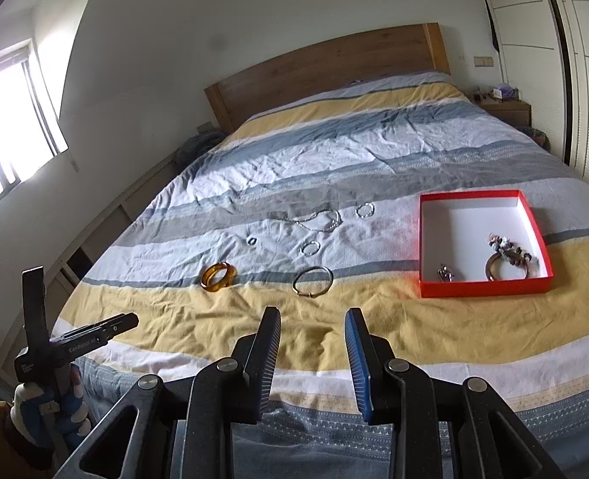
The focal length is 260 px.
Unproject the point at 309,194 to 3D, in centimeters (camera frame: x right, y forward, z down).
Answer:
(3.9, 69.4, -11.9)

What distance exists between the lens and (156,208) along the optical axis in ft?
3.647

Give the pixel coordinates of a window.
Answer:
(2, 135)

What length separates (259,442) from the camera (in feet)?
0.791

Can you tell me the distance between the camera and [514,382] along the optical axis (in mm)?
180

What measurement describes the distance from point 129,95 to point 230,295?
2047 mm

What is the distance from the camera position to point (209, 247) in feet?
2.129

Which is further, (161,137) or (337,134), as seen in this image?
(161,137)

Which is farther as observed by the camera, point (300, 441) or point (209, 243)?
point (209, 243)

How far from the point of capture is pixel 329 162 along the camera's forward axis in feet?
2.786

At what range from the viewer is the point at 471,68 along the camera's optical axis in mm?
1330

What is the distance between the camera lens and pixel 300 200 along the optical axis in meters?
0.682

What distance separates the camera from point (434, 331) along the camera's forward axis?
0.284 m

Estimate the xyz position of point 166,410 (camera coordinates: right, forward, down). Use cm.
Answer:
(-3.9, 6.0, 5.0)

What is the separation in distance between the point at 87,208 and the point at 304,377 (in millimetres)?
1766

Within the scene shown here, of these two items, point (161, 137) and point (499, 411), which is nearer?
point (499, 411)

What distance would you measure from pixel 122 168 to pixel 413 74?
6.922 ft

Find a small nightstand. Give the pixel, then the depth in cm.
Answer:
[506, 109], 113.7 cm

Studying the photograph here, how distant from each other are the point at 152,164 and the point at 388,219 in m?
2.003
